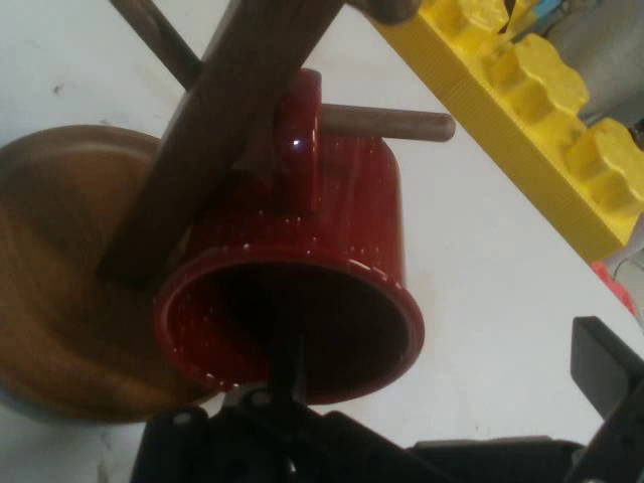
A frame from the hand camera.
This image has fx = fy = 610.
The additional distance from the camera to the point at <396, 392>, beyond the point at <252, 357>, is 75 mm.
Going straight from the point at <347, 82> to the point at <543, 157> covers 384 mm.
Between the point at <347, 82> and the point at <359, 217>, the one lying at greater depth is the point at <347, 82>.
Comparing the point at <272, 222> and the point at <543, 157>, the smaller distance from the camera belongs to the point at <272, 222>.
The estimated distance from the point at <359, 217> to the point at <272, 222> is 32 mm.
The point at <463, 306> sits 393 mm from the camera.
